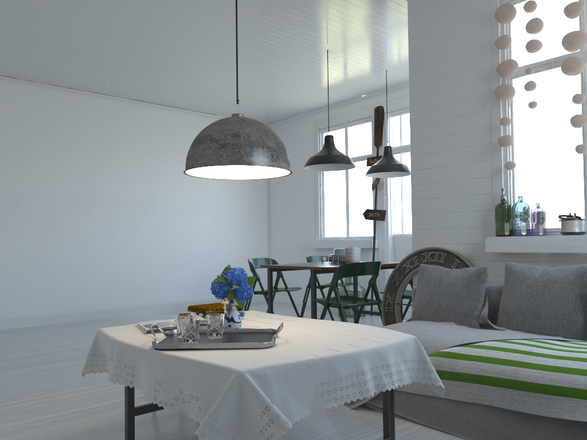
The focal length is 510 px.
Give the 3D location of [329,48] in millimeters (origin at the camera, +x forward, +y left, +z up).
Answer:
(6520, -467, 2313)

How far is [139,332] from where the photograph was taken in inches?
111

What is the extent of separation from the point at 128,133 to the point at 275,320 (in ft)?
21.2

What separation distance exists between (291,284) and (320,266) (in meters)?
4.46

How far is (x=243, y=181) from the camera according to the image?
10.2 meters

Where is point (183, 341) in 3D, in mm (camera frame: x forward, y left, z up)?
(2400, 518, -529)

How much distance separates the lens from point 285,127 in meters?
10.2

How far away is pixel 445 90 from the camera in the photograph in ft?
15.8

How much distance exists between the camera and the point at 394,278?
5.15 meters

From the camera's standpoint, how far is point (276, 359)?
6.95 ft

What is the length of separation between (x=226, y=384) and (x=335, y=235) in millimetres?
7326

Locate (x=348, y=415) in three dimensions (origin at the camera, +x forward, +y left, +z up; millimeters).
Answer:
(3500, -381, -1285)

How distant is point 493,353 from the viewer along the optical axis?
3093 millimetres

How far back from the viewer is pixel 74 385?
4350 mm

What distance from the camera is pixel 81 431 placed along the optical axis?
129 inches

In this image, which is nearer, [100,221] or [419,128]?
[419,128]

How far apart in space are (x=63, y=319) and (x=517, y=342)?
6814 mm

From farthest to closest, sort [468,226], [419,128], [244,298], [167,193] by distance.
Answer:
[167,193]
[419,128]
[468,226]
[244,298]

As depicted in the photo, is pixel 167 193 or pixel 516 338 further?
pixel 167 193

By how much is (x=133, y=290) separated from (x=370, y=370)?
7.00 meters

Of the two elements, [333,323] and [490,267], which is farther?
[490,267]

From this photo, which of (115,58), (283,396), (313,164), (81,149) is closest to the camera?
(283,396)

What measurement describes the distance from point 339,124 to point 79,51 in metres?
4.44
